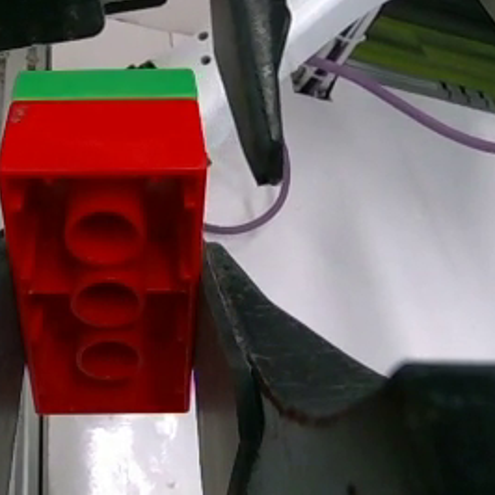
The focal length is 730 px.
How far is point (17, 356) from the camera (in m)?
0.126
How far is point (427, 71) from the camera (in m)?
2.819
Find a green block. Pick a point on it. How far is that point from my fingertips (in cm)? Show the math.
Where the fingertips would meet: at (109, 256), depth ≈ 14.9 cm
Green block: at (99, 82), depth ≈ 12.7 cm
Ahead = object depth - fingertip depth = 12.7 - 14.9 = -2.2 cm
Right of the fingertips ≈ -0.1 cm
Down from the fingertips ≈ -3.2 cm
Straight-line distance = √(ahead² + right² + down²) = √((-2.2)² + (-0.1)² + (-3.2)²) = 3.9 cm
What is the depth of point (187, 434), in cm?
48.8
